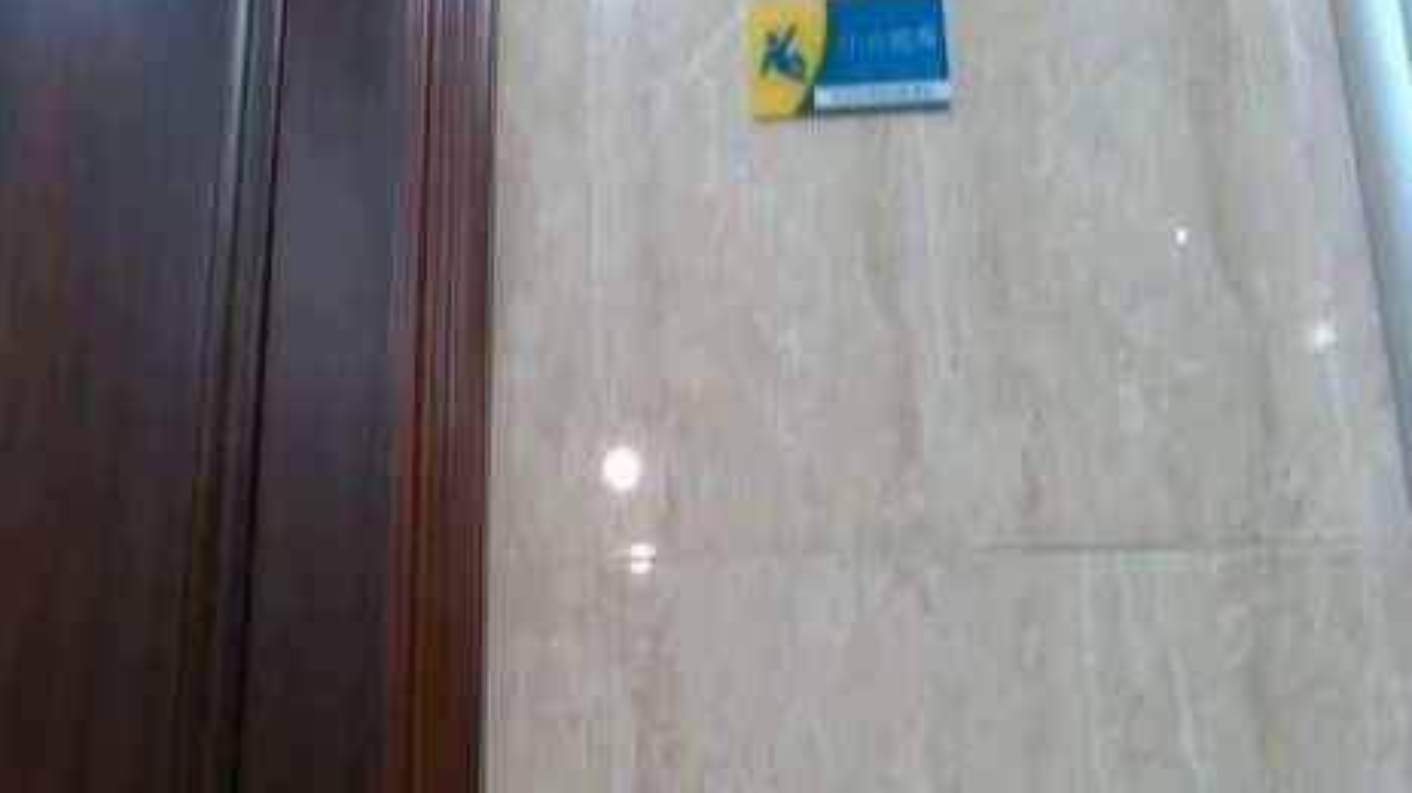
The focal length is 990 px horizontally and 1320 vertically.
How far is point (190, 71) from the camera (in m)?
0.726
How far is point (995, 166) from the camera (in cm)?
55.4
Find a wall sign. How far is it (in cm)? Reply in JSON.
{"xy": [831, 53], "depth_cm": 57.8}
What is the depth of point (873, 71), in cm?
57.3
